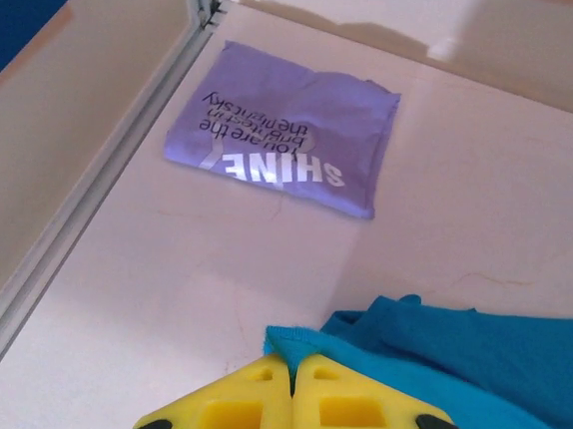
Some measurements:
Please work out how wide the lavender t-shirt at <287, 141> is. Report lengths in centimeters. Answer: 23.7 cm
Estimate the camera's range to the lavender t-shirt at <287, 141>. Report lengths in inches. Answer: 17.1 in
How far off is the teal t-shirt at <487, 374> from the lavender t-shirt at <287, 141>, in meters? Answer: 0.304 m
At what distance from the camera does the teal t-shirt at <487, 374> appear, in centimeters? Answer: 35.3 cm
